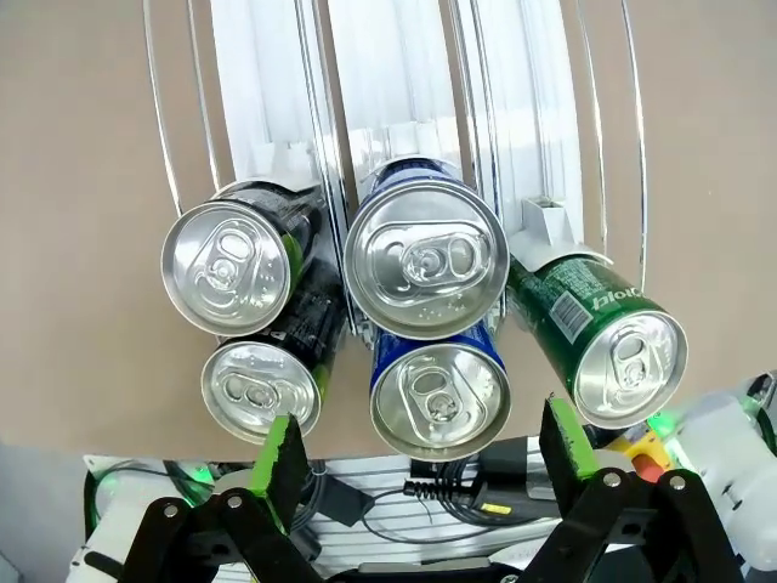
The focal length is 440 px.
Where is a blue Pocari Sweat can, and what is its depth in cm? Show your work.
Pixel: (438, 394)
Opposite edges: (370, 399), (508, 388)
Apparent span = √((508 - 370)² + (399 - 388)²) = 138 px
Real span ≈ 4.9 cm
Depth = focal length · real span / apparent span = 440 · 4.9 / 138 = 15.6 cm
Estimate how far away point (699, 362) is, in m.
0.310
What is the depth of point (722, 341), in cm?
30.3
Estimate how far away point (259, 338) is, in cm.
16.8
